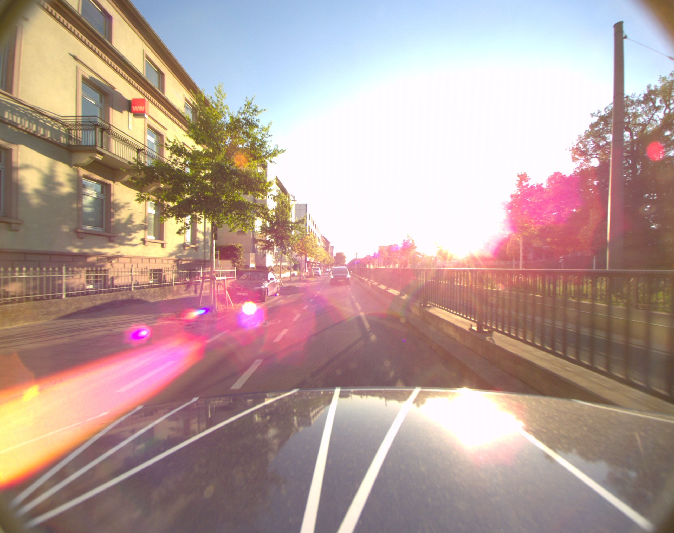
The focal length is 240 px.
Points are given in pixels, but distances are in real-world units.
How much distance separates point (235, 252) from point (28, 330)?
15.6 metres

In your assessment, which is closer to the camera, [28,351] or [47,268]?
[28,351]

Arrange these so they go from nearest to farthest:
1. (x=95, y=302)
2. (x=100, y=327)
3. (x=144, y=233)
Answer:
(x=100, y=327)
(x=95, y=302)
(x=144, y=233)

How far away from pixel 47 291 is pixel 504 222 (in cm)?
1837

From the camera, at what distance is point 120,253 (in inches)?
400

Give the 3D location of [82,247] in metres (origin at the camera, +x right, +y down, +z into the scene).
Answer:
(-9.36, -0.80, 8.67)

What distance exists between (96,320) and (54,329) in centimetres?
93

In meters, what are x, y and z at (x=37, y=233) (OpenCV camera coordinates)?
(-9.40, -1.10, 7.40)

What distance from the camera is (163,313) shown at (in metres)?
8.03

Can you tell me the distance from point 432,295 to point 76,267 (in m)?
12.0

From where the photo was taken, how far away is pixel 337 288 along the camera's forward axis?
57.7ft

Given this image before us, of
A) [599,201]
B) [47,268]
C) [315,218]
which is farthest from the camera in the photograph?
[315,218]

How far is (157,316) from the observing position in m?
7.50

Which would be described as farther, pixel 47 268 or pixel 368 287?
pixel 368 287

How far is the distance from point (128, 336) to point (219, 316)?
233cm

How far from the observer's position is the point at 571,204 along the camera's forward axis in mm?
33910

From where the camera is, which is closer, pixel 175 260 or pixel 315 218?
pixel 175 260

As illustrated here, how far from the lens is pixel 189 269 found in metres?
14.7

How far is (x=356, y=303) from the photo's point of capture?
35.9ft

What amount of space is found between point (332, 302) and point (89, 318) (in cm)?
829

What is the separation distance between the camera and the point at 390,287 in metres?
10.4

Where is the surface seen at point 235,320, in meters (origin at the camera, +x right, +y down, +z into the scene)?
(-3.34, 1.68, 7.71)

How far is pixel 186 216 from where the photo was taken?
7006 mm
